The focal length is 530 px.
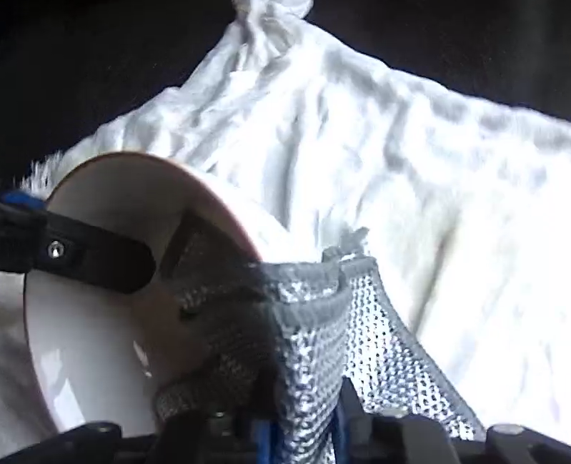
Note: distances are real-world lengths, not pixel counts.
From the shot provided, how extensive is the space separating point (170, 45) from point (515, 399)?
1.047 ft

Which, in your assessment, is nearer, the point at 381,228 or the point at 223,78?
the point at 381,228

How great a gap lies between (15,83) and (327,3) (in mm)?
253

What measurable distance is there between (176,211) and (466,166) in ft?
0.511

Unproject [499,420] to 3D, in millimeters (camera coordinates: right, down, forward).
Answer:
(75, 65, 167)

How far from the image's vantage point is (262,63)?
0.309 metres

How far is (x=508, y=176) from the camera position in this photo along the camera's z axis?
0.236 metres

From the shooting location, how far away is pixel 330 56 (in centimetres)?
31.1

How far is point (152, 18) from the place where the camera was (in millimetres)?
395

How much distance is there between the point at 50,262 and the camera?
5.44 inches

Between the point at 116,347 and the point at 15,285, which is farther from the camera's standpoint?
the point at 15,285

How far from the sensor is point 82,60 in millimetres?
375

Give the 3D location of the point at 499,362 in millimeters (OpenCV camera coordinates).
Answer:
(79, 48, 181)

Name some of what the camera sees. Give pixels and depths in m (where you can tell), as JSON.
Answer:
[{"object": "crumpled white cloth", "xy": [554, 258], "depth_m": 0.205}, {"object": "dark tabletop", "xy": [482, 43], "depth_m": 0.310}, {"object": "silver metal mesh scrubber", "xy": [325, 351]}]

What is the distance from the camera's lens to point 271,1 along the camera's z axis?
0.352m

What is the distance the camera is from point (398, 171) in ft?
0.813

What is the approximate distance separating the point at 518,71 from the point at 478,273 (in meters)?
0.153
